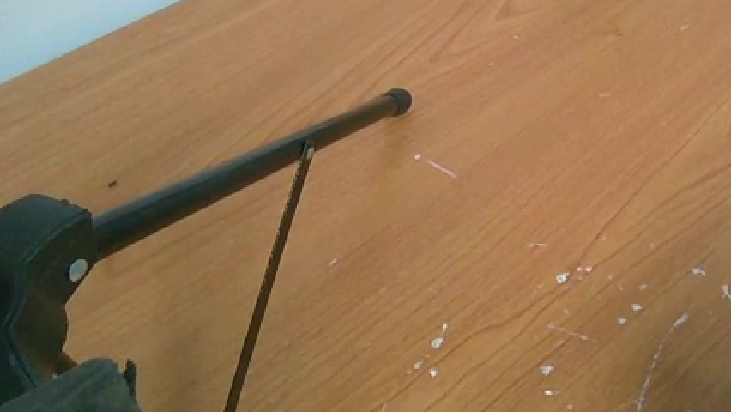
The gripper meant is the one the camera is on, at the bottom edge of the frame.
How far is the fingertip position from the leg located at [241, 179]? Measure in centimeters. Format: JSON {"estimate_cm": 19.4}
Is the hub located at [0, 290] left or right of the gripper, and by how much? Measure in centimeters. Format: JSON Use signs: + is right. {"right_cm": -11.2}
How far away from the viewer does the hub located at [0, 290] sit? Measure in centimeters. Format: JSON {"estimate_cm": 16.5}
